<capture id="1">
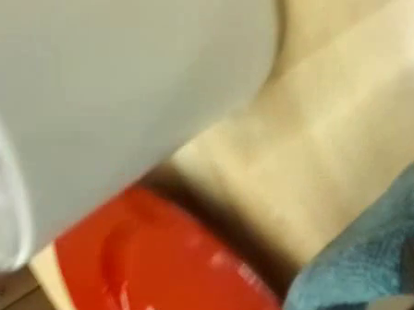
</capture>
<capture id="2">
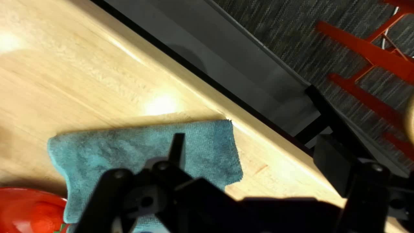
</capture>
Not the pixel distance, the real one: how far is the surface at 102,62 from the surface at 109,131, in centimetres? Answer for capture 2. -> Close to 7.7 cm.
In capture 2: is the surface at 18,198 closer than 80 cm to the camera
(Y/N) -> Y
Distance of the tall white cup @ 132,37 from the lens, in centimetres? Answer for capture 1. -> 20.5 cm, roughly.
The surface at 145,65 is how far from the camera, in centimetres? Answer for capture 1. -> Maybe 20.8 cm.
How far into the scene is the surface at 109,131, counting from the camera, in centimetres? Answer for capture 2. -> 26.6 cm from the camera.
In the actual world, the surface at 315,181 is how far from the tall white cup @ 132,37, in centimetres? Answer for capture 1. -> It's about 11.4 cm.
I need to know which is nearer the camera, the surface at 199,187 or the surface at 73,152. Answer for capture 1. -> Going with the surface at 73,152.
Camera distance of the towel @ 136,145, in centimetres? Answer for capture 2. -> Depth: 25.9 cm.
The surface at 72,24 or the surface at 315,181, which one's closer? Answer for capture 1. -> The surface at 72,24 is nearer the lens.
